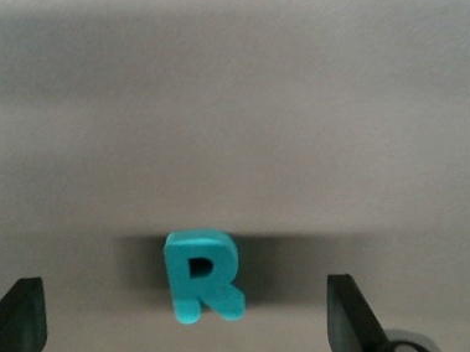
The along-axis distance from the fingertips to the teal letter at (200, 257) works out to 0.9 cm.
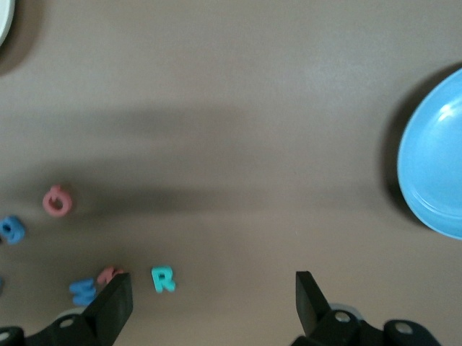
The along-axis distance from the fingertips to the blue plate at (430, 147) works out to 15.3 cm.
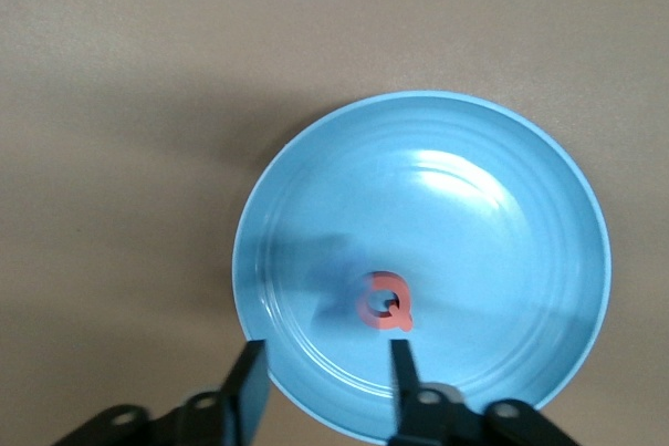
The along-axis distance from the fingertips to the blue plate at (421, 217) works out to 8.2 cm.
